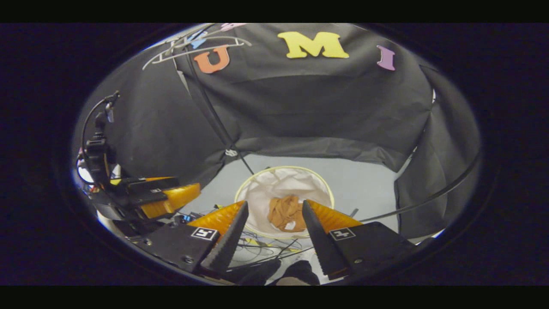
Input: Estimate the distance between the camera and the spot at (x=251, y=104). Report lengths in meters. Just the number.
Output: 0.804
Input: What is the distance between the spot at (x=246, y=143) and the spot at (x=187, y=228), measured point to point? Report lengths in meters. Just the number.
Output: 1.062
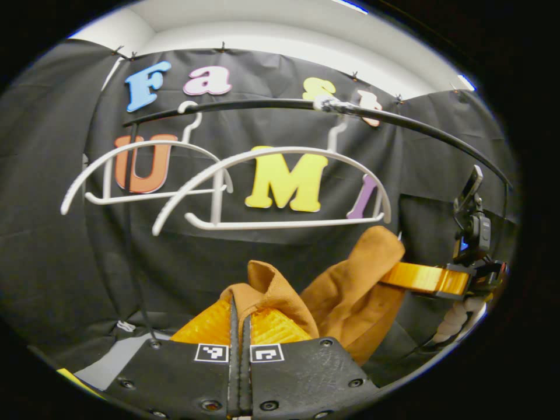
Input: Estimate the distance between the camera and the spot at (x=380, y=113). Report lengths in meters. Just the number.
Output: 0.170
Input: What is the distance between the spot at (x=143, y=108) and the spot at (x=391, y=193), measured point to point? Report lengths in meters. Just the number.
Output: 1.255
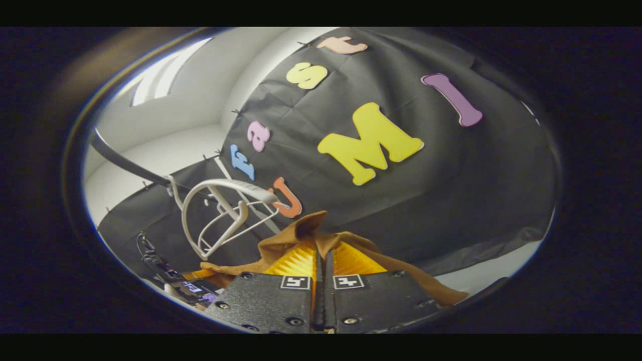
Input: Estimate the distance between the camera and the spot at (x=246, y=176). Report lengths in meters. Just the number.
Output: 1.074
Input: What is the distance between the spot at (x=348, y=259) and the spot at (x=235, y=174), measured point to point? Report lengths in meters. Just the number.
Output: 1.319
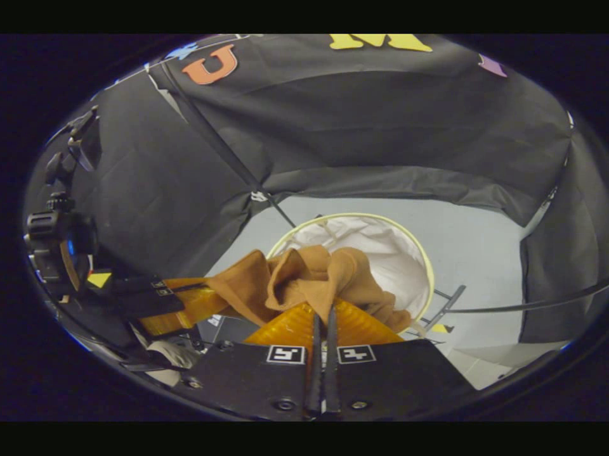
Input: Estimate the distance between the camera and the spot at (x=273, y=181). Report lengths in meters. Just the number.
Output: 1.118
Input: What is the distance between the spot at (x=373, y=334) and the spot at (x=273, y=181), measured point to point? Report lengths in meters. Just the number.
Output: 1.126
